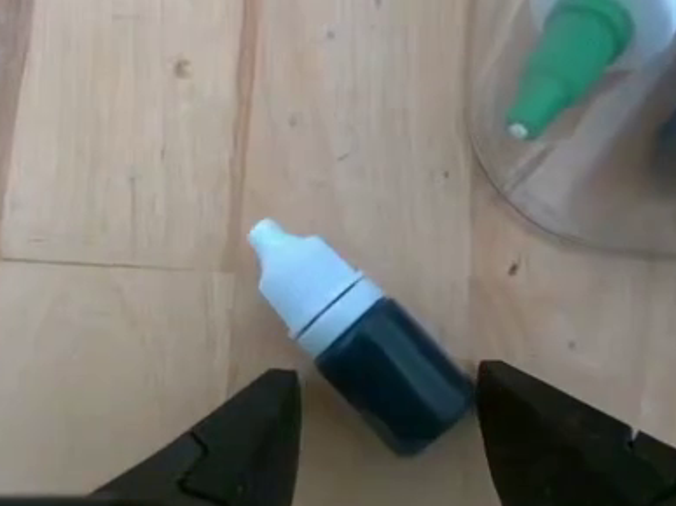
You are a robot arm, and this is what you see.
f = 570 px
Keeping the gripper still, would the white dropper cap at pixel column 311, row 285 need to go left to be in line with it?
Answer:
no
Hey, the place where the white dropper cap at pixel column 311, row 285 is: how would the dark food coloring bottle at pixel column 374, row 351 have to move to get there, in the camera's left/right, up/down and forward/back?
Answer:
left by 1.1 cm; up by 1.1 cm; forward by 0.2 cm
